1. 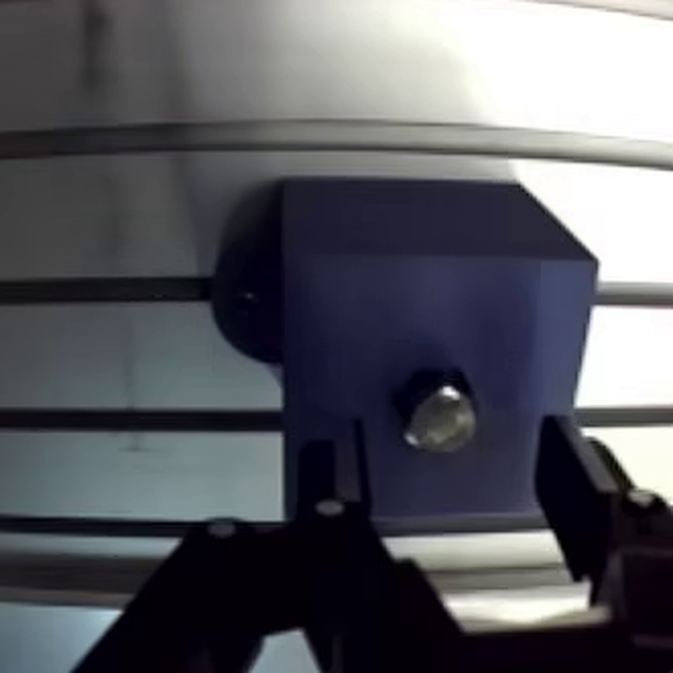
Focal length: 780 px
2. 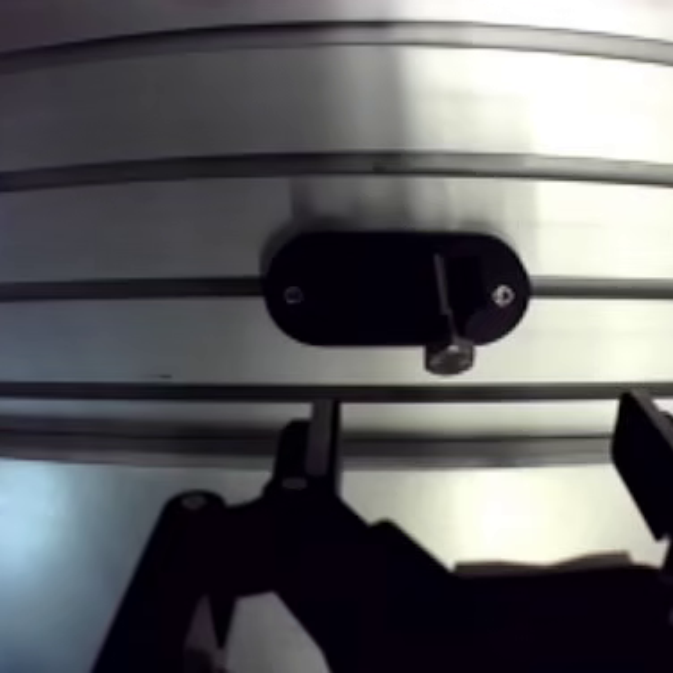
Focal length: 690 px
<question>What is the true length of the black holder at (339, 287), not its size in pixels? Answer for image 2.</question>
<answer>It comes to about 10.3 centimetres.</answer>
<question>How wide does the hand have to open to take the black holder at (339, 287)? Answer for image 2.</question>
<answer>Just about 4.5 centimetres.</answer>
